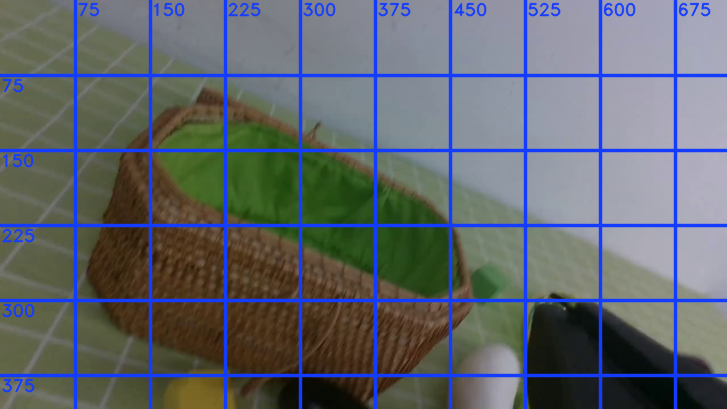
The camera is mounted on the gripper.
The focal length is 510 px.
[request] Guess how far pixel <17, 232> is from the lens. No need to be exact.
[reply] I'd say 15 inches.
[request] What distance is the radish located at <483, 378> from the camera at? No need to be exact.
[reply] Roughly 17 inches.
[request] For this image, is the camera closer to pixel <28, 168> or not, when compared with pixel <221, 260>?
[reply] nope
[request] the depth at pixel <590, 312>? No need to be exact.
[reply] It's roughly 4 inches from the lens.
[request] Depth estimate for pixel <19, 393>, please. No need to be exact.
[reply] It's roughly 12 inches from the lens.
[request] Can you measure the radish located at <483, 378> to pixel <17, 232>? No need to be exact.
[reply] ~15 inches
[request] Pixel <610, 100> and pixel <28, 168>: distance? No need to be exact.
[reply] 29 inches or so.
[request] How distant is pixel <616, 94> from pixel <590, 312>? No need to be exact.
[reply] roughly 30 inches
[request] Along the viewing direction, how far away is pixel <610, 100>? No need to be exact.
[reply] It's 30 inches away.
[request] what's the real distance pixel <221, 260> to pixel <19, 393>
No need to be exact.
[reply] ~5 inches
